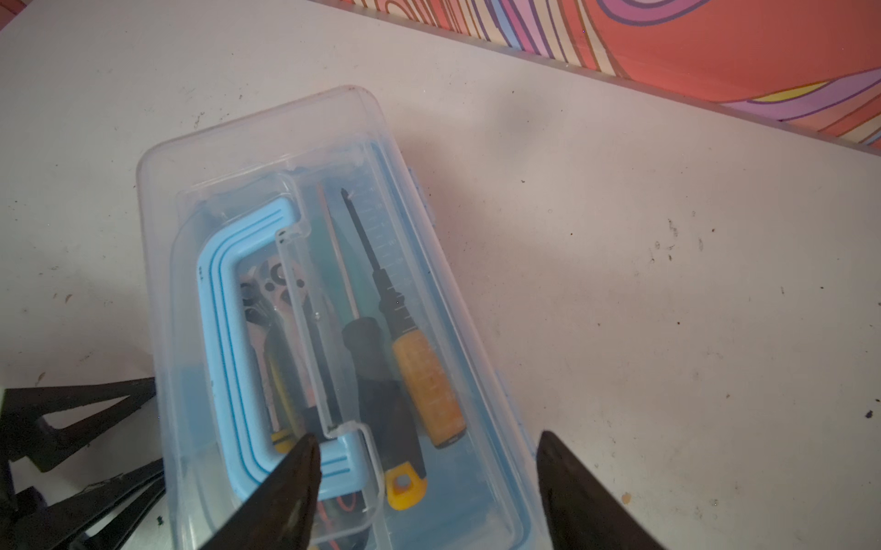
Going 4 inches along the direction the fingers point: short of the yellow-handled screwdriver located at (426, 381) still? (Y/N) Answer: N
